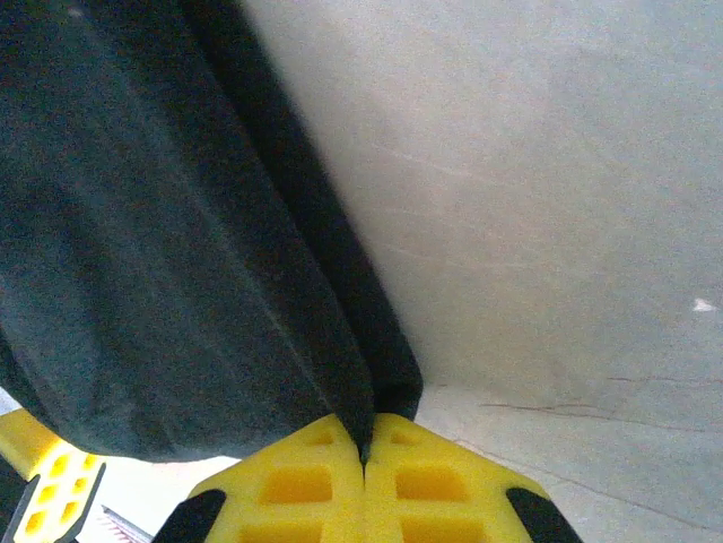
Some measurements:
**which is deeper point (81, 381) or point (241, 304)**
Point (81, 381)

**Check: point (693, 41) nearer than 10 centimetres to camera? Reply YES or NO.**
YES

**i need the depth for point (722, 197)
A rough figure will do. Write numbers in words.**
Five centimetres

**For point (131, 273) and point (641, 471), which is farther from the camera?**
Point (131, 273)

